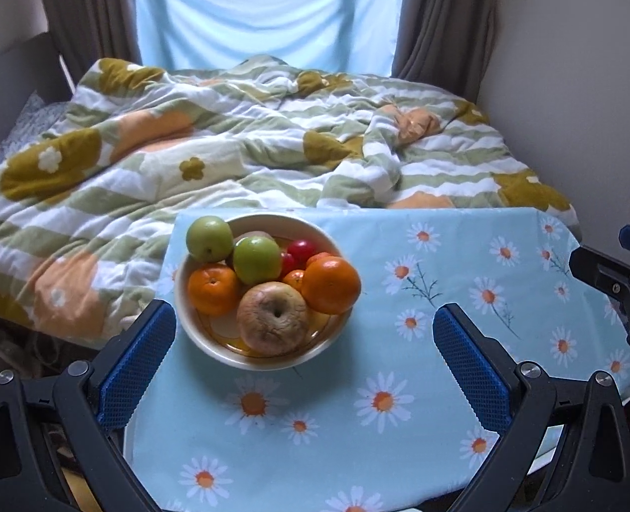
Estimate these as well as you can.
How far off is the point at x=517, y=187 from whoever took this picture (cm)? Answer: 68.2 cm or so.
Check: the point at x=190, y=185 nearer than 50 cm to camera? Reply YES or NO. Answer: NO
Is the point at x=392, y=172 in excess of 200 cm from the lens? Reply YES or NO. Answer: NO
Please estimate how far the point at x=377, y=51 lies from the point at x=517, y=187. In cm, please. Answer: 109.8 cm
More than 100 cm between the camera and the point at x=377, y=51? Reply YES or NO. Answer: YES
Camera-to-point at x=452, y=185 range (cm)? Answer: Estimated at 74.9 cm.
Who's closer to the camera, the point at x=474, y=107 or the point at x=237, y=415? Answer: Should be the point at x=237, y=415.
